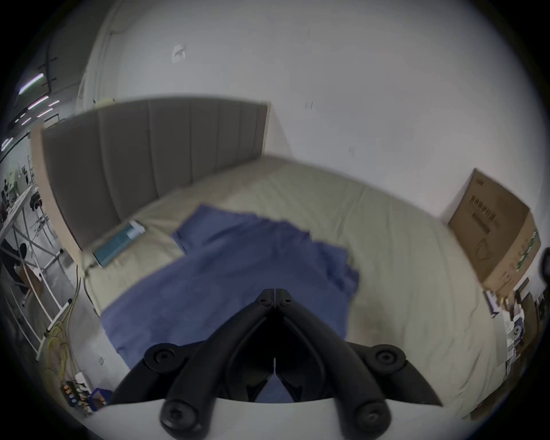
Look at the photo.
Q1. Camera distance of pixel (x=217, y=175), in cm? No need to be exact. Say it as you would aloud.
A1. Sixty-three centimetres.

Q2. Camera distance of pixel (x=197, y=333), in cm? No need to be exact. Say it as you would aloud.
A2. Eighteen centimetres.

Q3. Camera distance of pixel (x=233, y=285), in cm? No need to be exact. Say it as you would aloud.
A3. Twenty-six centimetres.

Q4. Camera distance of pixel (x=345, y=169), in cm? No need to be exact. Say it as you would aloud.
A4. Ninety-five centimetres.

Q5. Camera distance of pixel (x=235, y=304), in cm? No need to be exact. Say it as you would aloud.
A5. Twenty-four centimetres.

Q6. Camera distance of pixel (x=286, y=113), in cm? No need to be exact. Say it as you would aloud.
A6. Ninety-one centimetres.

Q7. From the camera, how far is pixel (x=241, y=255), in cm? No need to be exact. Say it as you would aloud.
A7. Thirty-two centimetres.

